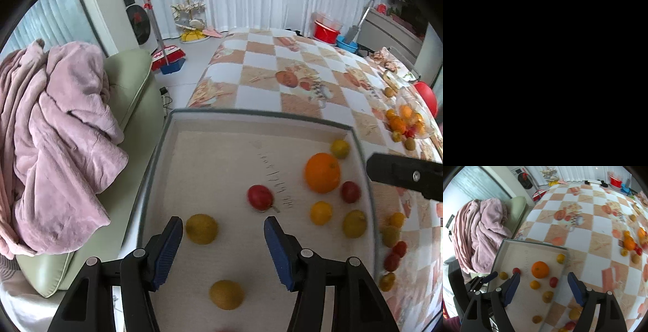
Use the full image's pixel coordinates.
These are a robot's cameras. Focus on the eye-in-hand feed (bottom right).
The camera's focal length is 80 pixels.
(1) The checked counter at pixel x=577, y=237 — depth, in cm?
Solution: Around 18.6 cm.
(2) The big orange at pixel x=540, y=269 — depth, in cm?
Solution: Around 15.7 cm.
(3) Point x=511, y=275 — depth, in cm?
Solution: Around 21.4 cm.
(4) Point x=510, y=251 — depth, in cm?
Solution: Around 25.0 cm.
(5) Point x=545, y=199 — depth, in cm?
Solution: Around 29.5 cm.
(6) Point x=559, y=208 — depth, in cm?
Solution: Around 24.6 cm.
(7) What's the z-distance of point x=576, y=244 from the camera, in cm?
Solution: About 18.1 cm.
